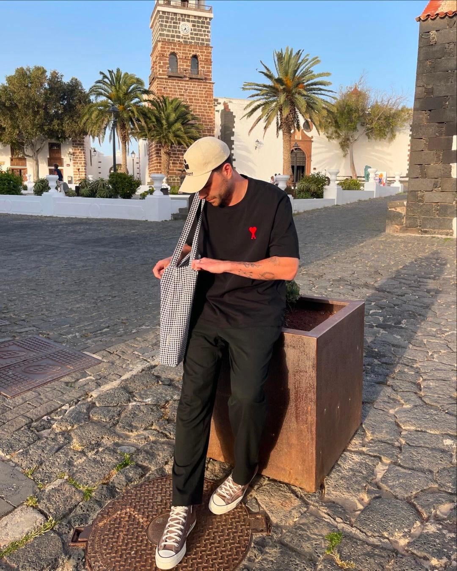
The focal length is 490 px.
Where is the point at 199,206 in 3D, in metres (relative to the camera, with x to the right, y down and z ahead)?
(-0.14, -0.38, 2.36)

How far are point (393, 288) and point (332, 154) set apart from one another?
3920 cm

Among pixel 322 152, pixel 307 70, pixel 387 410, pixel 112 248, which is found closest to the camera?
pixel 387 410

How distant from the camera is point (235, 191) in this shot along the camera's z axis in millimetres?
2305

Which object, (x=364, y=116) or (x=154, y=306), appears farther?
(x=364, y=116)

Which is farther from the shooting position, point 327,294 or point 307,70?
point 307,70

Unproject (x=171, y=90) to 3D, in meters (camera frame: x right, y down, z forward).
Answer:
(-4.19, -14.34, 35.88)

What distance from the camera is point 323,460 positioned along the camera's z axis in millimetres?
2604

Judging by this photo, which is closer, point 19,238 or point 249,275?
point 249,275

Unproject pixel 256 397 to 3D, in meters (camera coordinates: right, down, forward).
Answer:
(0.13, 0.51, 2.21)

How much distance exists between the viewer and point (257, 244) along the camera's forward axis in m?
2.28

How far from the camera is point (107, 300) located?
6.40m

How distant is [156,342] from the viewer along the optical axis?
4.82 m

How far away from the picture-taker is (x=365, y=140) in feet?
143

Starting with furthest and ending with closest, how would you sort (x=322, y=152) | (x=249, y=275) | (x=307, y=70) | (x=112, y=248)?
1. (x=322, y=152)
2. (x=307, y=70)
3. (x=112, y=248)
4. (x=249, y=275)

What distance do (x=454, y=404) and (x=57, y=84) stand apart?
4129 centimetres

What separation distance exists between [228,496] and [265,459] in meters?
0.34

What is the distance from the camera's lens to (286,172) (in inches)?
1184

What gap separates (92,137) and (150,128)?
9299mm

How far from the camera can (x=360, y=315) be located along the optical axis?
2947 millimetres

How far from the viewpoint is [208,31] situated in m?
37.2

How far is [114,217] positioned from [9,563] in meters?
17.2

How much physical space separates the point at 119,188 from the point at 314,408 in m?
18.8
